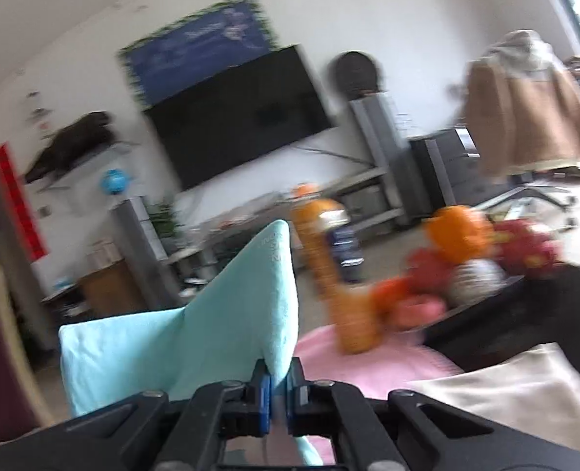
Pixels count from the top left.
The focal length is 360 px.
Query: Can you see a dark box? (yes/no)
Result: yes
Query: is the orange bottle nearer to camera compared to the point at [123, 348]
(yes/no)
Result: no
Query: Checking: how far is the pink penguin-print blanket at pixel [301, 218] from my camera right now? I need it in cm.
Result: no pink penguin-print blanket visible
Query: Can you see the pink cloth? (yes/no)
Result: yes
